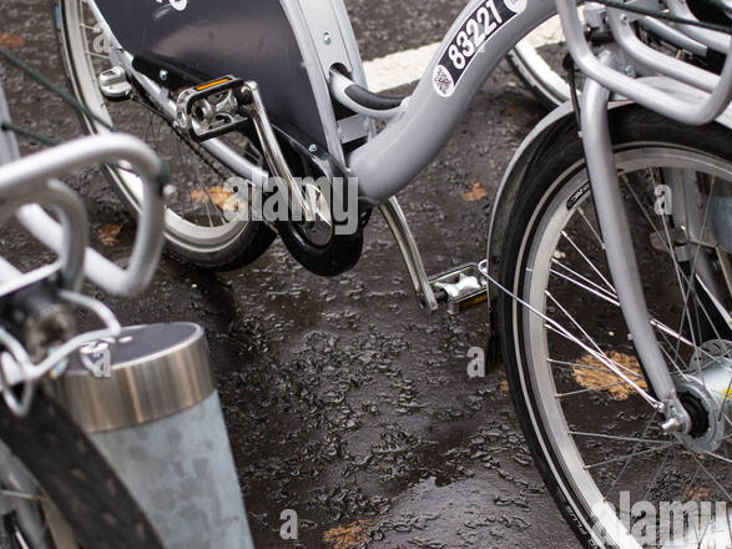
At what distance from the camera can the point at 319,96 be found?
3204 millimetres

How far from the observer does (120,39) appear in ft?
12.1

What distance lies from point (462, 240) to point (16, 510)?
2237 mm

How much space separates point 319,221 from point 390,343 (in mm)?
543

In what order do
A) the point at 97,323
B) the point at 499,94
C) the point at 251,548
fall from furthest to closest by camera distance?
the point at 499,94 → the point at 97,323 → the point at 251,548

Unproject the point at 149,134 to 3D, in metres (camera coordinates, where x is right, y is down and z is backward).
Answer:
(-0.66, -0.43, -4.55)

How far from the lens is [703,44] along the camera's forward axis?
8.11 feet

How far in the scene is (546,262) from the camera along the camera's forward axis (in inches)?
107

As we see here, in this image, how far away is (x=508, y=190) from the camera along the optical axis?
8.99ft

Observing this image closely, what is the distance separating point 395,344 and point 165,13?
0.98 metres

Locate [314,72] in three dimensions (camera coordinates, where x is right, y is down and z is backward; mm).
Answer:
(-109, -428, -3190)

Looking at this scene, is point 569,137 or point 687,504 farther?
point 687,504

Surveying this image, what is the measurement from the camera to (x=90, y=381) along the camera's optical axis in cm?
192

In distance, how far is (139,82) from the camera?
12.0ft

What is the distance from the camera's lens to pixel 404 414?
3.48 metres

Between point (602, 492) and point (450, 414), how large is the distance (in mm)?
424

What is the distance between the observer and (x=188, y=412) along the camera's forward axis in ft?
6.52

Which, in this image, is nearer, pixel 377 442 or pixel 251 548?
pixel 251 548

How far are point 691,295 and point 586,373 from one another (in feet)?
2.89

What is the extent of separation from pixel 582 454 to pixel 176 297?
1214mm

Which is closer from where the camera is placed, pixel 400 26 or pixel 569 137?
pixel 569 137

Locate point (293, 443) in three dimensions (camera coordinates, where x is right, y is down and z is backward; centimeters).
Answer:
(-16, 38, -340)

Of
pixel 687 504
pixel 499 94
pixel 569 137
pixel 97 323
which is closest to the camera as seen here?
pixel 569 137
